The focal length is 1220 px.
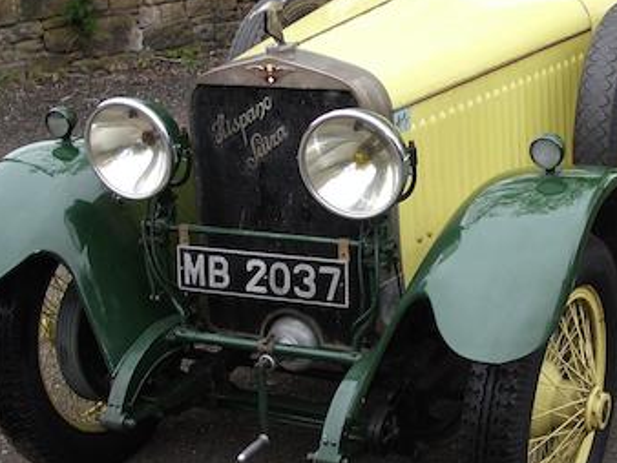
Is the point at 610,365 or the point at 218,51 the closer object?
the point at 610,365

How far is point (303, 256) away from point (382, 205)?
0.35 meters

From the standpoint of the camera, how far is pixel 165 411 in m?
3.41

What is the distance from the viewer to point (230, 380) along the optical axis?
12.8 ft

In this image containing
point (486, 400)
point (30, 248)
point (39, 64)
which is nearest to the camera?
point (486, 400)

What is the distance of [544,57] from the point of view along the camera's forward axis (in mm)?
3675

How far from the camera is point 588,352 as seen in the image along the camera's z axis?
3242 mm

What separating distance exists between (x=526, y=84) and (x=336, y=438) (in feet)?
4.20

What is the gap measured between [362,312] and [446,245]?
1.08 feet

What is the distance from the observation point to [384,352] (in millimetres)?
3089

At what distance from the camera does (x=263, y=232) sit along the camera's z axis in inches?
129

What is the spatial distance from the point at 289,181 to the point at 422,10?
829mm

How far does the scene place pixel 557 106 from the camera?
3.80 m

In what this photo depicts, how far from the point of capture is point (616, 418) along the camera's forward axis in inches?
152

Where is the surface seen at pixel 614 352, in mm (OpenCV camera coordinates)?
(845, 336, 3333)

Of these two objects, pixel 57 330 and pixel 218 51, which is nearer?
pixel 57 330

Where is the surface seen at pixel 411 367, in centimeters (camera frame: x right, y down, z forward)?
(28, 36, 326)

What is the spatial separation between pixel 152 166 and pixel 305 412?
0.78m

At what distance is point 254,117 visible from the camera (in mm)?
3213

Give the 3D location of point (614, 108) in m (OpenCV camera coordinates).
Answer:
(0.89, -0.36, 3.51)

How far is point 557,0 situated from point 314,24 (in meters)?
0.78

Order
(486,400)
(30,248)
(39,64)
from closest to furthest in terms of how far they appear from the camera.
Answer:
(486,400)
(30,248)
(39,64)

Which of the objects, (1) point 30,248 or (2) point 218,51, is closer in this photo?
(1) point 30,248
